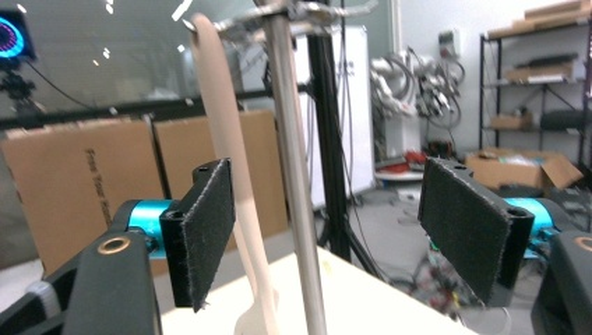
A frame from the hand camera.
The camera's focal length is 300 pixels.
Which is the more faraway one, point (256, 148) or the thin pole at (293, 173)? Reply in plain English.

Depth comparison of point (256, 148) and the thin pole at (293, 173): the farther is point (256, 148).

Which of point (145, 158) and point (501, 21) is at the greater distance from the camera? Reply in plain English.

Of point (145, 158) and point (501, 21), the one farther from the camera is point (501, 21).

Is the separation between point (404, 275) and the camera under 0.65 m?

nope

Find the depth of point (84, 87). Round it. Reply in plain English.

The depth at point (84, 87) is 2.3 m.

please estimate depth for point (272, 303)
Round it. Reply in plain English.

The depth of point (272, 303) is 0.2 m.

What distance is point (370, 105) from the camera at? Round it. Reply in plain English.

Measured from the camera, point (370, 105) is 2.5 m away.

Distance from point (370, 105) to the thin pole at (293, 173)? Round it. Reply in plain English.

The straight-line distance between the thin pole at (293, 173) and point (370, 105) is 2.4 m.

